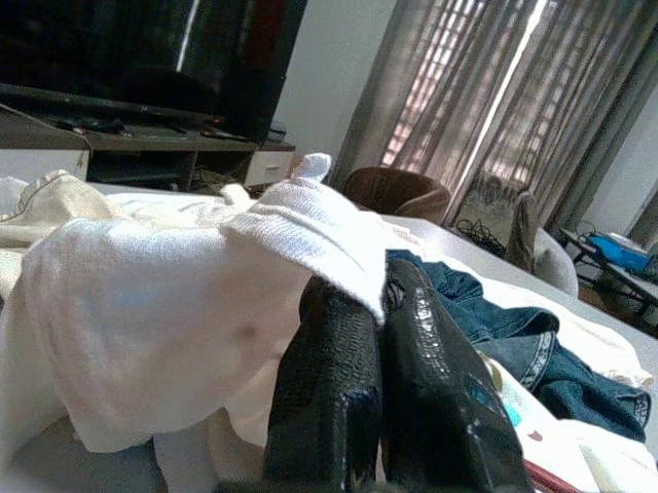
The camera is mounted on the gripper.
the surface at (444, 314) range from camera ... 7.2 centimetres
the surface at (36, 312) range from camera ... 12.9 centimetres
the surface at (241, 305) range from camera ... 9.9 centimetres
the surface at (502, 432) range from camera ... 5.8 centimetres
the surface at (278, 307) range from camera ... 9.7 centimetres
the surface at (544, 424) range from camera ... 25.7 centimetres
